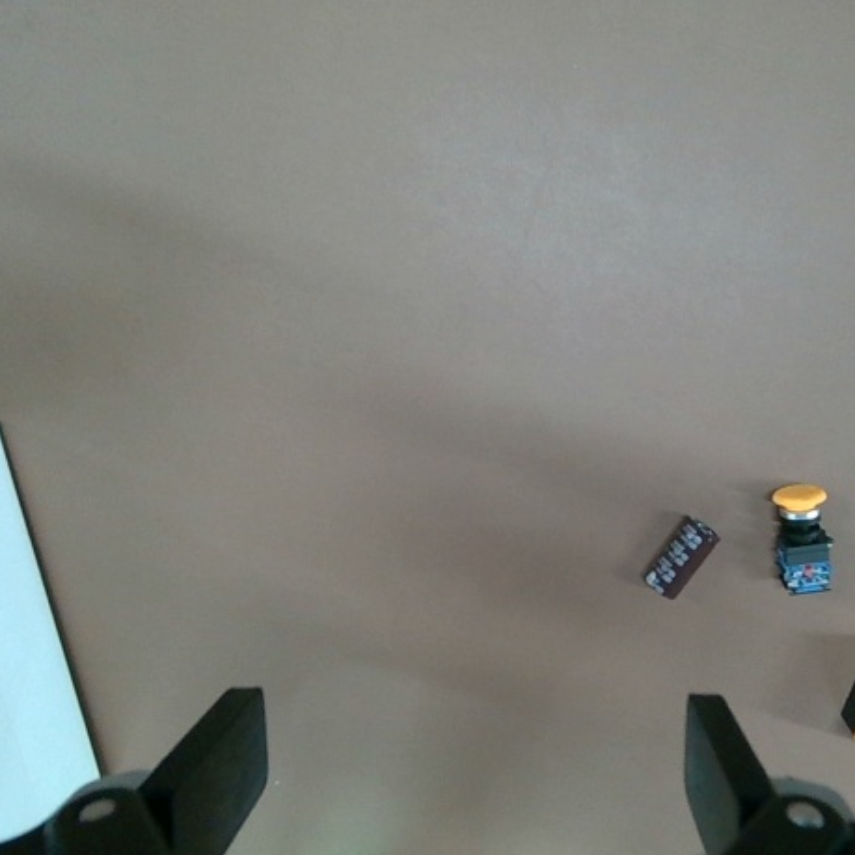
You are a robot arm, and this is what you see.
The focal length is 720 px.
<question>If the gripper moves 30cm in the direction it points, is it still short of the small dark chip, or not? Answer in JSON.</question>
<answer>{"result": true}</answer>
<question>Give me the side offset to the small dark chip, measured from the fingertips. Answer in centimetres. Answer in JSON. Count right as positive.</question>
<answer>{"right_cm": 14.0}</answer>
